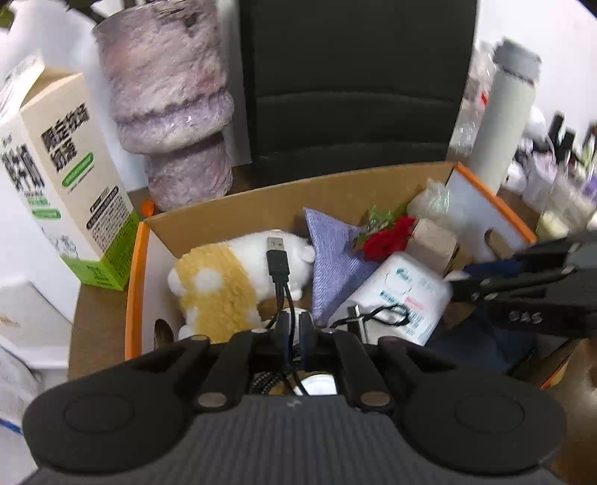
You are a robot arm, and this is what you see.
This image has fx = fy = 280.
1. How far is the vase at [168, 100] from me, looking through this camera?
Around 19.7cm.
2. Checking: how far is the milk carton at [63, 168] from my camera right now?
Around 14.7cm.
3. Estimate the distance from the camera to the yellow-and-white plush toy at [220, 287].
Around 18.1cm.
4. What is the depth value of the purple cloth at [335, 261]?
Around 22.2cm.
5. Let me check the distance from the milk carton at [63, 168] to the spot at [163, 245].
Around 11.1cm.
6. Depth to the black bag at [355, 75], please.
Around 23.9cm.
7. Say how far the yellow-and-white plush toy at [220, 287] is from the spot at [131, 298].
Around 6.2cm.
